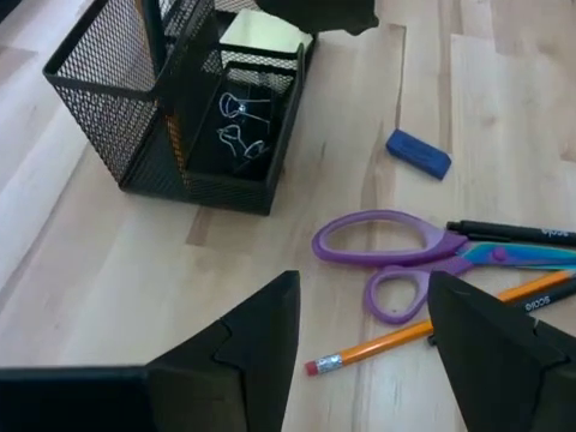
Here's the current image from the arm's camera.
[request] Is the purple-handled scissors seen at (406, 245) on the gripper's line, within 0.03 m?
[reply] nope
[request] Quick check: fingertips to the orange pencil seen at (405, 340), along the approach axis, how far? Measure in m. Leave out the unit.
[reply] 0.087
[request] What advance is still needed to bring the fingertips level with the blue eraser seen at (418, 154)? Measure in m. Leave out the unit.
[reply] 0.188
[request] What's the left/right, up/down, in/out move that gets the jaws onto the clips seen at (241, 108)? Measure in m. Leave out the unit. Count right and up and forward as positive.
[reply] (-0.075, 0.036, 0.193)
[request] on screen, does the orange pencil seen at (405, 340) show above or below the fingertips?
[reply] below
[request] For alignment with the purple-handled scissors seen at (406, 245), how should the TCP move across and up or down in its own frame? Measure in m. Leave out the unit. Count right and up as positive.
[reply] (0.038, -0.045)
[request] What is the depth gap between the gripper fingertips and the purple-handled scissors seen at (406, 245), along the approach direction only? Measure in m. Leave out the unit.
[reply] 0.135
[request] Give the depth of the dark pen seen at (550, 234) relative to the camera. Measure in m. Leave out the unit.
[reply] 0.258
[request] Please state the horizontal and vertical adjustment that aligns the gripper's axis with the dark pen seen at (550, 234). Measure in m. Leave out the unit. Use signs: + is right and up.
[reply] (0.135, -0.041)
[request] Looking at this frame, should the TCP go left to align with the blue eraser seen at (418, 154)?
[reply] nope
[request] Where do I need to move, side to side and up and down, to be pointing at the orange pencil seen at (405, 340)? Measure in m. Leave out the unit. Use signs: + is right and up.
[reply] (0.031, -0.083)
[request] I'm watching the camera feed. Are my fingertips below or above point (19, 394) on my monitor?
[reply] above
